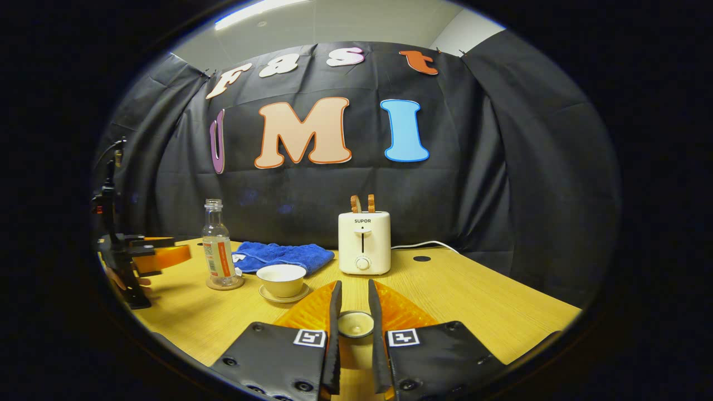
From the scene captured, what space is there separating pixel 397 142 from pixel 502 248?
654 millimetres

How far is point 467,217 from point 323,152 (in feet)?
2.009

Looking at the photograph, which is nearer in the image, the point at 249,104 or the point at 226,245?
the point at 226,245

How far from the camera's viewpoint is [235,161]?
61.3 centimetres

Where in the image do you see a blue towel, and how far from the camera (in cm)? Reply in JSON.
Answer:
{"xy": [281, 254], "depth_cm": 47.0}

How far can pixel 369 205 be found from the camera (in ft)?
1.623

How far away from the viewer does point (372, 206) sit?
0.495 metres

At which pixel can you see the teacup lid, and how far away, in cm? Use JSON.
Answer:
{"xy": [355, 324], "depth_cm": 9.5}

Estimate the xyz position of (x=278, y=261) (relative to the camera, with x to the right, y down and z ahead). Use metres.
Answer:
(-0.208, 0.169, 0.415)

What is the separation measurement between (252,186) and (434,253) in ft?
2.474

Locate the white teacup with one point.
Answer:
[282,278]

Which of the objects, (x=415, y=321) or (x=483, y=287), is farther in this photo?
(x=483, y=287)

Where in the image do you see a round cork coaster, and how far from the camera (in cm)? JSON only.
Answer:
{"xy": [224, 284], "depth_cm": 25.8}

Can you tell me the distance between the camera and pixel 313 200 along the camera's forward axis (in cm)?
63.7

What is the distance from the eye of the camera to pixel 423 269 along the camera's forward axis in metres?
0.421

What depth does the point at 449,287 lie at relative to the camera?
293 mm

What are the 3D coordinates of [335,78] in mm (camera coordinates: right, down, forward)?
(-101, -647, 605)

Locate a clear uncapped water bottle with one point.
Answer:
[218,250]

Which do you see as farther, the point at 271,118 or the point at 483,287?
the point at 271,118

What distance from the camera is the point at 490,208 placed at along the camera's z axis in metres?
0.555

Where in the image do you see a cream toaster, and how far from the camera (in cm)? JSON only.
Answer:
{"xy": [364, 242], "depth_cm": 39.9}

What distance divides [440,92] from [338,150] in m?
0.579

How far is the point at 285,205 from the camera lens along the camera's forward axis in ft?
2.106
